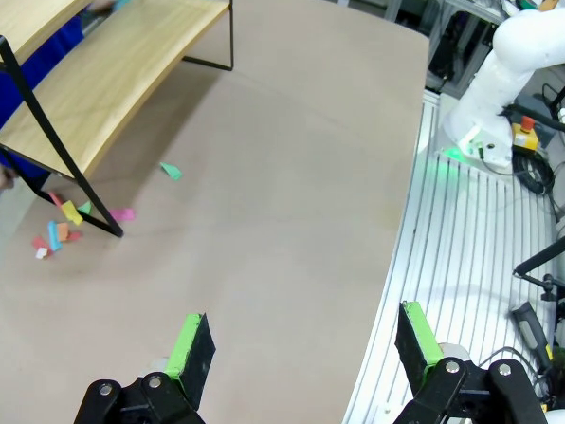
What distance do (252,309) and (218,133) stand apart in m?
0.309

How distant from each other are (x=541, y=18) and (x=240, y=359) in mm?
788

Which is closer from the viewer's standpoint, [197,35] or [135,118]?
[197,35]

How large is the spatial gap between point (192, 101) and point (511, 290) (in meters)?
0.795

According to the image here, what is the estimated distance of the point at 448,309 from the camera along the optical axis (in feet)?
2.037

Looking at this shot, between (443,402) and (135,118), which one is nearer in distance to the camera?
(443,402)

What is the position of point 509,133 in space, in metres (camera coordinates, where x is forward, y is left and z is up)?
(0.756, -0.601, 0.208)

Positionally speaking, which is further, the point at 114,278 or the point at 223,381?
the point at 114,278

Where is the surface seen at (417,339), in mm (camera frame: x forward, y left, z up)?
(107, -47, -44)

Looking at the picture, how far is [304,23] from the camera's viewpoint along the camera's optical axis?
2.536 ft

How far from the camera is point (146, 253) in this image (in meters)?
0.475

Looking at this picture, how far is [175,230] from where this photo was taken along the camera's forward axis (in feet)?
1.630

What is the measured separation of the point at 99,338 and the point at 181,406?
16.28 inches

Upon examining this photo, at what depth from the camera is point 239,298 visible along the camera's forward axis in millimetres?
460

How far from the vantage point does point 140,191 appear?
521mm

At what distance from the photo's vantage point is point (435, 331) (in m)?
0.597

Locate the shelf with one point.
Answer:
(107, 70)

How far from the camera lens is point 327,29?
769 millimetres
